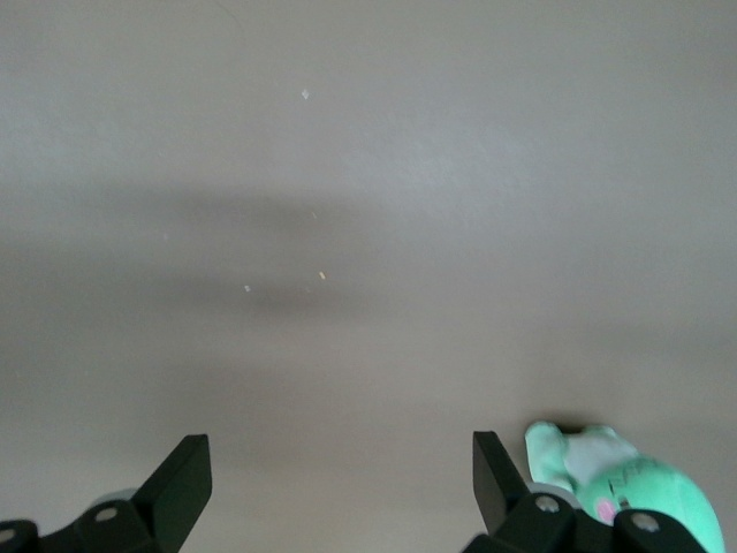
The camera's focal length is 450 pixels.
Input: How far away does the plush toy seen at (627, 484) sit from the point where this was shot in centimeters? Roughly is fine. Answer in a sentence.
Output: The camera depth at the plush toy seen at (627, 484) is 36 cm.
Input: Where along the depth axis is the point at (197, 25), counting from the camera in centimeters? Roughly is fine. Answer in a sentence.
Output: The camera sees the point at (197, 25) at a depth of 42 cm.
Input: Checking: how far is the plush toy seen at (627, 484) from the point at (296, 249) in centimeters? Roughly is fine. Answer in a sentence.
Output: A straight line from the plush toy seen at (627, 484) to the point at (296, 249) would be 36 cm long.
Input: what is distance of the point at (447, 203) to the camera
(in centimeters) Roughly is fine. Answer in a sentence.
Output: From the lens, the point at (447, 203) is about 46 cm away.
